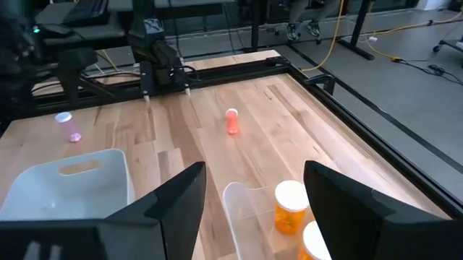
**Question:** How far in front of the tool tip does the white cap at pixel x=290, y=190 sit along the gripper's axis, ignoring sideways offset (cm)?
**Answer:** 16.5 cm.

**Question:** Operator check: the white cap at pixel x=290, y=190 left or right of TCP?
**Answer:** Right.

